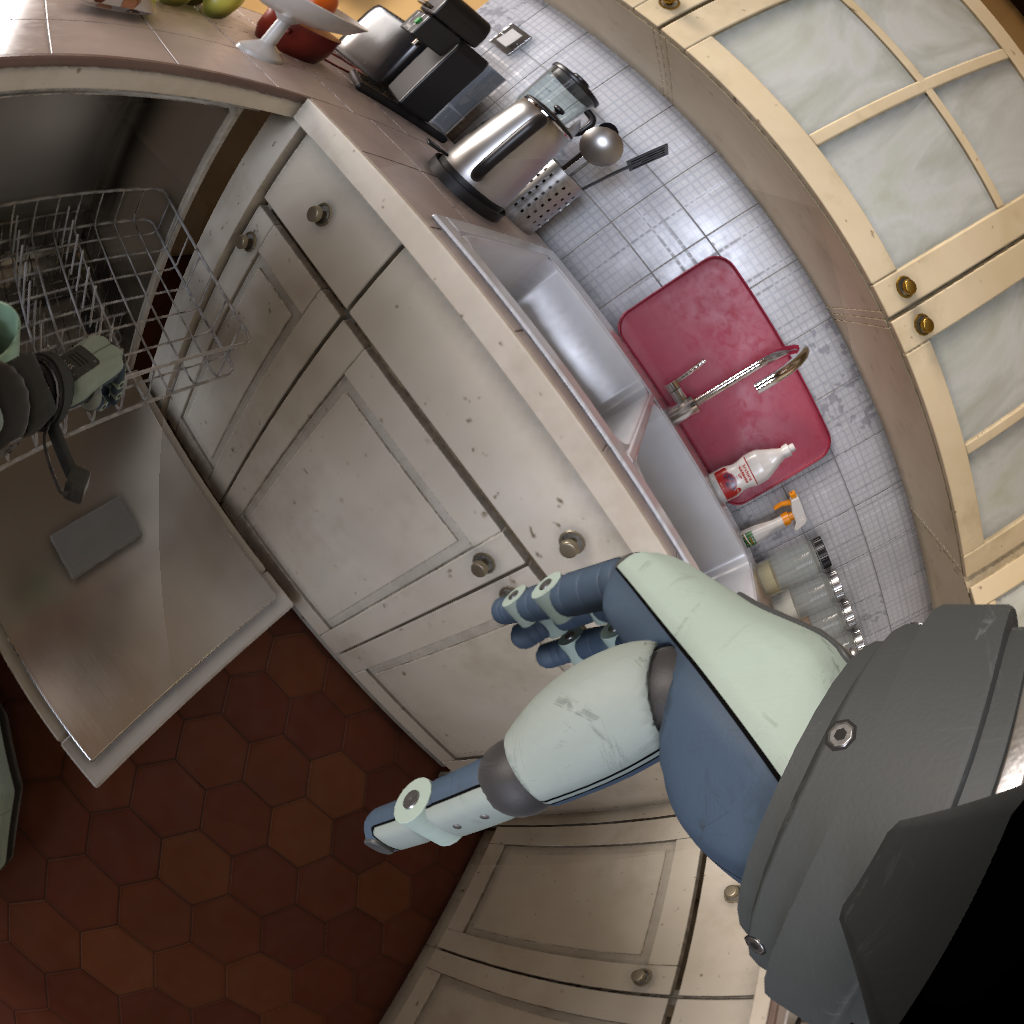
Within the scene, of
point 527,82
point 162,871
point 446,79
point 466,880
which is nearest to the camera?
point 162,871

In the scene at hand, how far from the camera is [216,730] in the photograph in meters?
0.748

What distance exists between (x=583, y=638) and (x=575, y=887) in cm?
96.7

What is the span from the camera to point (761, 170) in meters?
0.590

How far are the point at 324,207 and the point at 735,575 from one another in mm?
1128

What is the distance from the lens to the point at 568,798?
3.00 inches

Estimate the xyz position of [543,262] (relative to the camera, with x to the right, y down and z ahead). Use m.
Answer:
(0.067, -0.532, 0.858)

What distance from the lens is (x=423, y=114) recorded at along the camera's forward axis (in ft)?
2.317

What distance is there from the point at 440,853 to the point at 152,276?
1562mm

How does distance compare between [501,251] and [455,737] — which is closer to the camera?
[501,251]

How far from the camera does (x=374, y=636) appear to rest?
888mm

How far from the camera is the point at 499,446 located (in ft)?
1.939

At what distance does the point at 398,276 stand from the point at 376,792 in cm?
112.8

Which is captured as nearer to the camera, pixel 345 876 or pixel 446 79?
pixel 446 79

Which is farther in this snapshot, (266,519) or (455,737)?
(455,737)

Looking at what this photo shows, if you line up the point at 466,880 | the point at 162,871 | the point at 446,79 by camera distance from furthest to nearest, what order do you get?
the point at 466,880 > the point at 446,79 > the point at 162,871

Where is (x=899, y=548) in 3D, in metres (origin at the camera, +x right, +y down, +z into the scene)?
(1.092, 0.103, 0.934)

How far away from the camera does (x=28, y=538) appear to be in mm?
476

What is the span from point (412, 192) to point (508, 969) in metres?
1.414

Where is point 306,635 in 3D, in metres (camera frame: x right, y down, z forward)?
(-0.524, 0.315, 1.037)

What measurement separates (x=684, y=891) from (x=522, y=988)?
38.9cm

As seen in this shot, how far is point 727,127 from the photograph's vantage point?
561mm

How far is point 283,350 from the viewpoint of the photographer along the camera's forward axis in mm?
652
